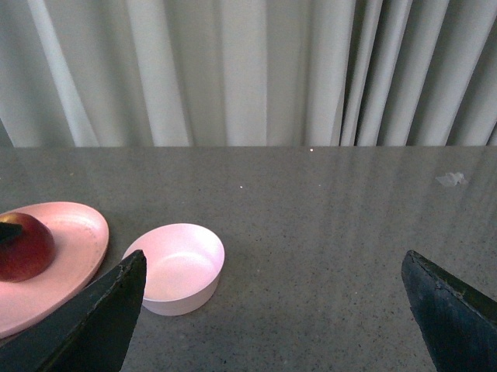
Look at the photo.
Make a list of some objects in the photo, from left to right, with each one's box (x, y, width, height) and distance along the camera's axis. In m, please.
pink plate: [0, 202, 109, 136]; 0.463 m
red apple: [0, 212, 56, 70]; 0.372 m
gray curtain: [0, 0, 497, 147]; 0.619 m
pink bowl: [123, 223, 101, 92]; 0.411 m

